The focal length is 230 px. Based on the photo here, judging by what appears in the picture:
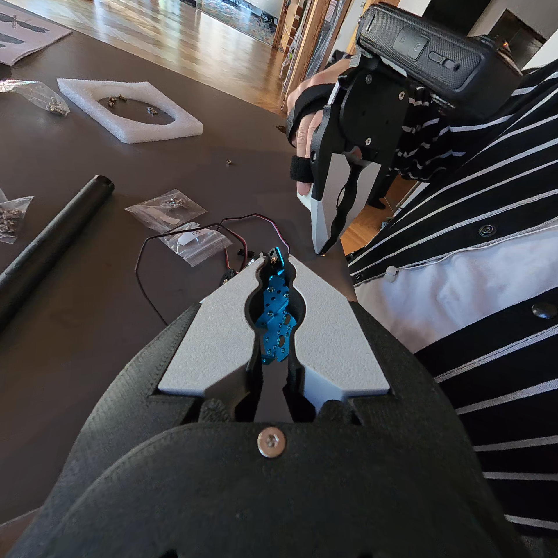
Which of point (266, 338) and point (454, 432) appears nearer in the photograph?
point (454, 432)

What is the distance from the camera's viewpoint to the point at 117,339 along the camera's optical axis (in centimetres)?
14.6

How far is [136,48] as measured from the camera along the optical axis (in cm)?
316.5

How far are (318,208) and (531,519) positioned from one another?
0.32 metres

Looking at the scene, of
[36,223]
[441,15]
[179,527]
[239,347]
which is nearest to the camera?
[179,527]

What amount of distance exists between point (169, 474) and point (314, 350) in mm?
47

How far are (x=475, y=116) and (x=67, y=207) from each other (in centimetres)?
27.6

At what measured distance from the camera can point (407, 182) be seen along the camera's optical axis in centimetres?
344.0

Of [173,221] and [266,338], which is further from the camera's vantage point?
[173,221]

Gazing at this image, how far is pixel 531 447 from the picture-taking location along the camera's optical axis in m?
0.19

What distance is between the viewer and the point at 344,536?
0.04 m

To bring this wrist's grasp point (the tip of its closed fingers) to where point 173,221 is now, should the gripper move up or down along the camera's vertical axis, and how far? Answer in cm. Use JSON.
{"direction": "up", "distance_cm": 4.0}

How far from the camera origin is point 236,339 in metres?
0.08

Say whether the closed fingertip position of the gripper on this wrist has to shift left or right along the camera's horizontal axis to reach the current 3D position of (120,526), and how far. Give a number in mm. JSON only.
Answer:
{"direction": "left", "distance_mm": 26}

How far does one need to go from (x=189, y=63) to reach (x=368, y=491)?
4948 millimetres

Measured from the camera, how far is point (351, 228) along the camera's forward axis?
241.2cm

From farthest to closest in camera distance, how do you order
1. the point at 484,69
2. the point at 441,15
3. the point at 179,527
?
the point at 441,15 > the point at 484,69 > the point at 179,527

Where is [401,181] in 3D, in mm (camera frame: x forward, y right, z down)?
(3376, 1766, -1406)

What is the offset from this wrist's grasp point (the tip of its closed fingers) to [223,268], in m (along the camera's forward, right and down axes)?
(0.056, -0.049, 0.005)

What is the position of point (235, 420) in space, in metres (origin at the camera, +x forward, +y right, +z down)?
(0.142, -0.026, 0.086)

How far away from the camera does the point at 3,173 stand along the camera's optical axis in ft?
0.62

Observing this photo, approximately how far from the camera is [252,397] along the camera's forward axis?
153 millimetres

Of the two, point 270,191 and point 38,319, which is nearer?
point 38,319

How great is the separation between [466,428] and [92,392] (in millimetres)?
309

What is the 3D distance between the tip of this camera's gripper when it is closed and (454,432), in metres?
0.12

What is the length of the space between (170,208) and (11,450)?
19.1 centimetres

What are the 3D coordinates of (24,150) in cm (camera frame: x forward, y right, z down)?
(20.9, -22.7, -11.4)
